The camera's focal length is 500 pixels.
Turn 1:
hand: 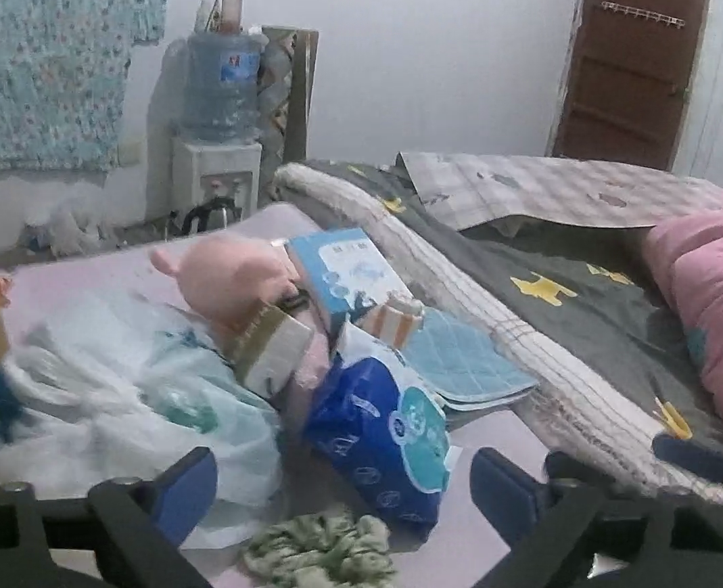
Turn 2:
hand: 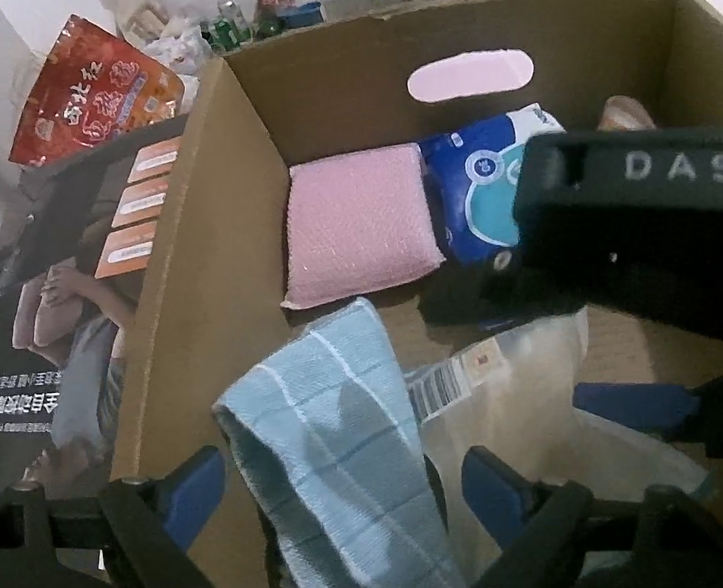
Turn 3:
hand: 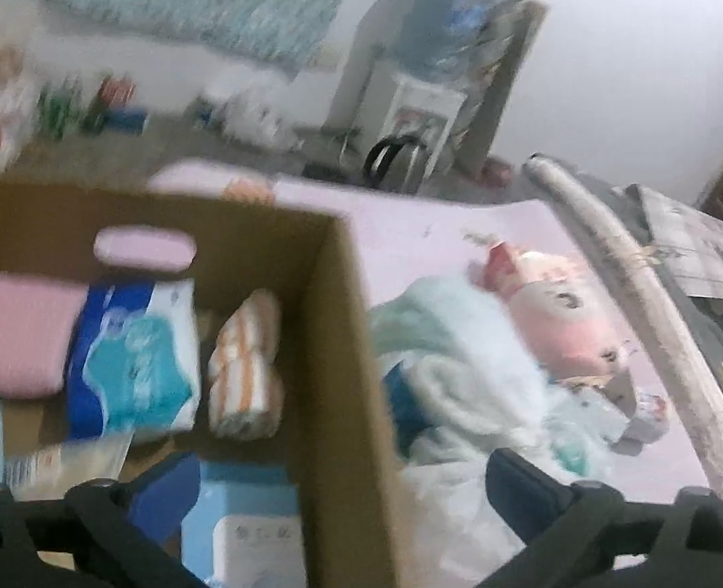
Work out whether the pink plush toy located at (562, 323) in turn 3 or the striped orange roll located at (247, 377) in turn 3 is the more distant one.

pink plush toy

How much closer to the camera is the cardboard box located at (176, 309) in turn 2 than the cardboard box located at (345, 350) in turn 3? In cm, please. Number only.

10.9

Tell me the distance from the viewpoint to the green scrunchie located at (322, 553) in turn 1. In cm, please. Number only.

27.4

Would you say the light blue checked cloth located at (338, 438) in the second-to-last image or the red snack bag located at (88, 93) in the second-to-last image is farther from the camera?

red snack bag

